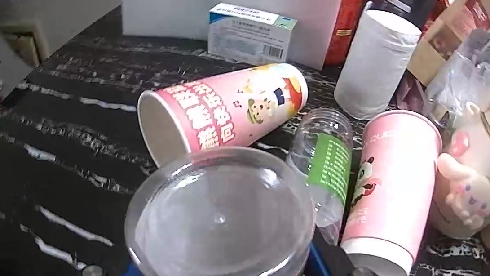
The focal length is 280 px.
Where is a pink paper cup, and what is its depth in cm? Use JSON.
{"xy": [224, 109], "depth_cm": 21.8}
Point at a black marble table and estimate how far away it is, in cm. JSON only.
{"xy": [49, 194], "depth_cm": 23.4}
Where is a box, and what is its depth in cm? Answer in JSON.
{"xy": [251, 33], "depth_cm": 35.9}
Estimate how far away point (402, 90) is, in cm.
34.6
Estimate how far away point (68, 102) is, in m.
0.326
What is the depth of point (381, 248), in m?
0.157
